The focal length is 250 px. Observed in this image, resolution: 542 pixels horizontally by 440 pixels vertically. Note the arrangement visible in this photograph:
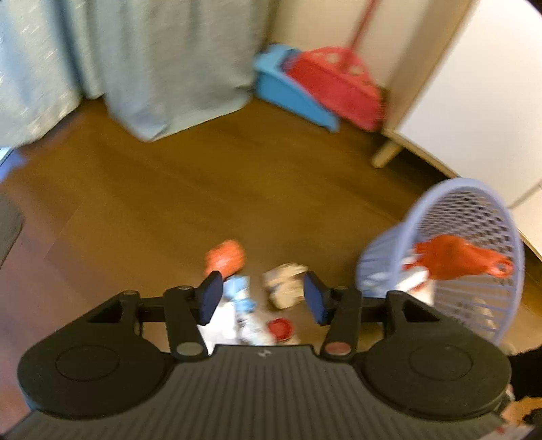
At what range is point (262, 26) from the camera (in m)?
0.414

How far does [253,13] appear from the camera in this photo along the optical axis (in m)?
0.372

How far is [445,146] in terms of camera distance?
411mm

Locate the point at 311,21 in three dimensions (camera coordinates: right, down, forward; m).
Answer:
(0.135, -0.605, 0.582)

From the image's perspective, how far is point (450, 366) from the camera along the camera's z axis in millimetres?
45

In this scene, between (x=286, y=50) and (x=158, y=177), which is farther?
(x=286, y=50)

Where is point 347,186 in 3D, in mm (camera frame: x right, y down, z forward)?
(175, -74, 526)

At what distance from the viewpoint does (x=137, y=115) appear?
0.466 m

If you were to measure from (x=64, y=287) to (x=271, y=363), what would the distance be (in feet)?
1.471

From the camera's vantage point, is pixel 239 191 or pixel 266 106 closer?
pixel 239 191

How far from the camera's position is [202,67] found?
432 mm

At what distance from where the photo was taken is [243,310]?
35.9 centimetres

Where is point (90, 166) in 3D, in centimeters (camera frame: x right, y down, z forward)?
(-38.4, -11.6, 44.1)

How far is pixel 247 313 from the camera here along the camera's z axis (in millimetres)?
359

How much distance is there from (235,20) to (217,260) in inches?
17.39

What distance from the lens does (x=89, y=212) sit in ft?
1.296

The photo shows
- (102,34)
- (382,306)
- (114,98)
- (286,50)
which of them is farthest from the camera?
(286,50)

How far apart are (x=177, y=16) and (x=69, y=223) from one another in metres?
0.426

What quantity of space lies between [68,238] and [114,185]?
0.461 feet

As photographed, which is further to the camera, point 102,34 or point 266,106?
point 266,106

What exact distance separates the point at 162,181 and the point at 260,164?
0.201 meters

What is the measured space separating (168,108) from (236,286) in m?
0.381

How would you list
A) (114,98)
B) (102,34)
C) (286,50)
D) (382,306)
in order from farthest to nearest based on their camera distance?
(286,50)
(114,98)
(102,34)
(382,306)
